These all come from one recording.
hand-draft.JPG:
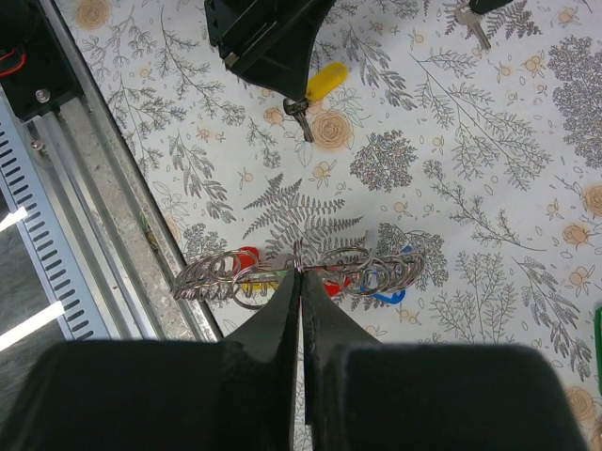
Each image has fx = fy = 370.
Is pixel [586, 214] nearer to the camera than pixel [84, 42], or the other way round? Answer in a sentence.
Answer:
That's pixel [586, 214].
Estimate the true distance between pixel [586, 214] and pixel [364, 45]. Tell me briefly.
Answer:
Roughly 25.7 centimetres in a straight line.
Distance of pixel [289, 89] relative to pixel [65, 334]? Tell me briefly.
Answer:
Somewhere around 30.5 centimetres.
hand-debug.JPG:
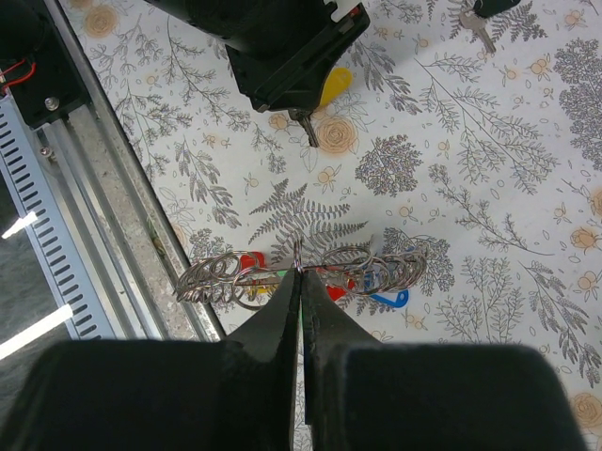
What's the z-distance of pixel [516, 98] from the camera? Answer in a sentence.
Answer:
It's roughly 34.2 centimetres from the lens.
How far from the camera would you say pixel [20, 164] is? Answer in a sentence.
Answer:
The depth is 38.0 centimetres.
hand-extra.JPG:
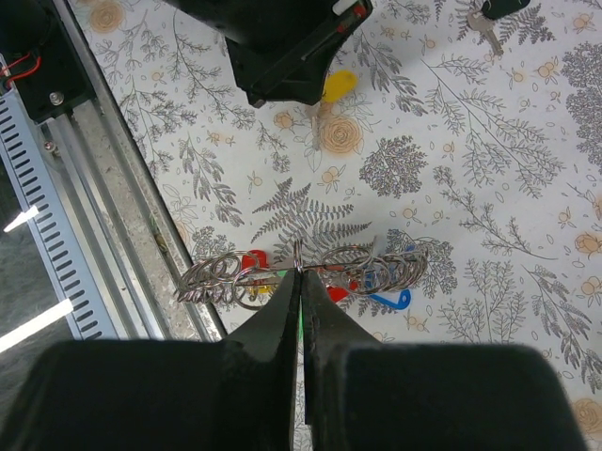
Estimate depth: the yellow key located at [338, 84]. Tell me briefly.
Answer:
Around 35.8 centimetres.
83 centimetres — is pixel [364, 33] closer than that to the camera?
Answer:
yep
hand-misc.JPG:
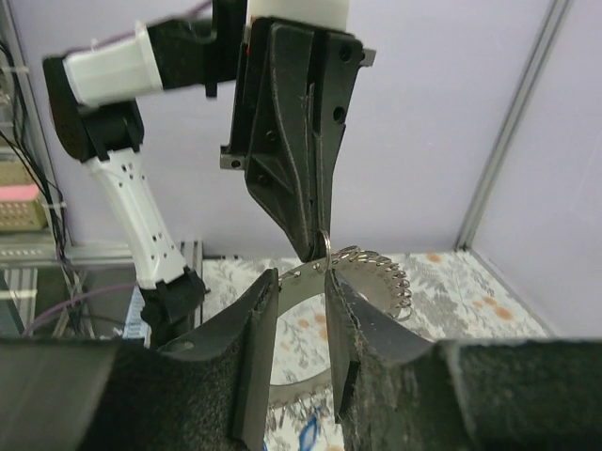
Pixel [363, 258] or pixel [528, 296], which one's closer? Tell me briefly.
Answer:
Going with pixel [363, 258].
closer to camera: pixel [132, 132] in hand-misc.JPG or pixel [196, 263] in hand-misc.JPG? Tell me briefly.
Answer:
Going with pixel [132, 132] in hand-misc.JPG.
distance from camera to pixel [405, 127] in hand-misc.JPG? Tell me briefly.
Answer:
About 84.1 centimetres.
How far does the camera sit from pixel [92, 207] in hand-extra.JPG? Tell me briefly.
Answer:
Roughly 36.5 centimetres from the viewpoint.
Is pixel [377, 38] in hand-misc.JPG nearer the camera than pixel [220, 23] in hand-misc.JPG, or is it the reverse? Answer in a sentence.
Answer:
It's pixel [220, 23] in hand-misc.JPG.
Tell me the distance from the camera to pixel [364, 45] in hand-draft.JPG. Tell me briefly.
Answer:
Roughly 36.1 centimetres.
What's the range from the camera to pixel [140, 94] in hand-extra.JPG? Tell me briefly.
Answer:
37.9 centimetres.
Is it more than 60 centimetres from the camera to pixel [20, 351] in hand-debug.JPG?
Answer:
nope
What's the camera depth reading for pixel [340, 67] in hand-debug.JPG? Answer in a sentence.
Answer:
It's about 36.3 centimetres away.
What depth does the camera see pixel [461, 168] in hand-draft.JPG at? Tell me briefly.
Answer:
Around 33.8 centimetres.
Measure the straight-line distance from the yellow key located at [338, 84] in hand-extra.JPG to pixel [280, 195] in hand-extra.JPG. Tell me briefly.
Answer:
Best guess: 12.3 centimetres.
